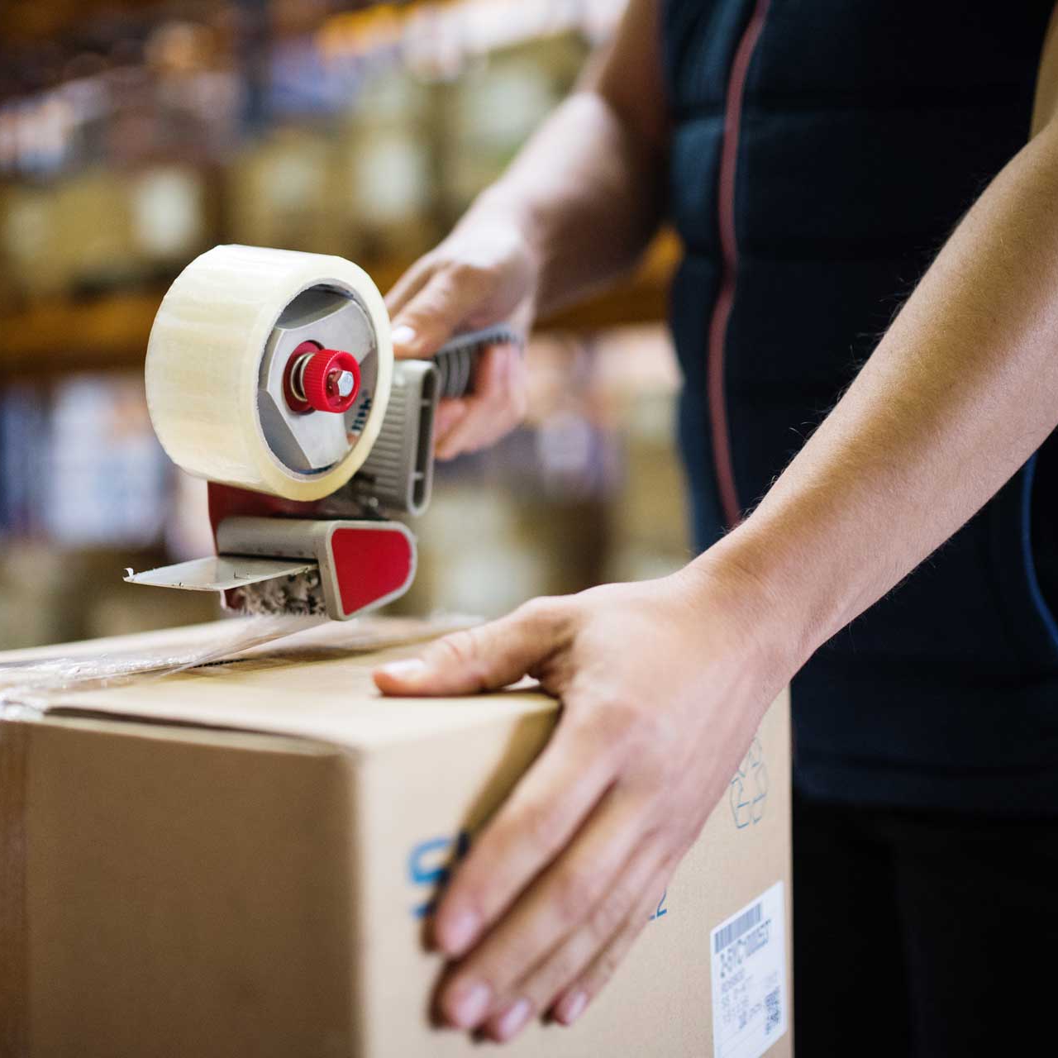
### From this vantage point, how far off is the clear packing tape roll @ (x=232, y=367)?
660 mm

